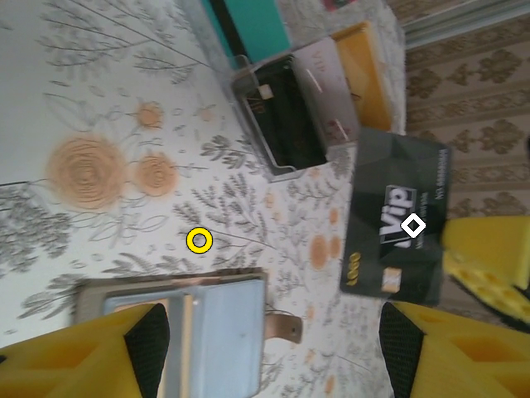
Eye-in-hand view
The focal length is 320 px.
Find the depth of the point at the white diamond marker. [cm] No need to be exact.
Roughly 16 centimeters
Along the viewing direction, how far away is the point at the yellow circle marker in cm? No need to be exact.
Roughly 24 centimeters
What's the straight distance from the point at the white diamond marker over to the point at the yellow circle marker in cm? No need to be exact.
Roughly 15 centimeters
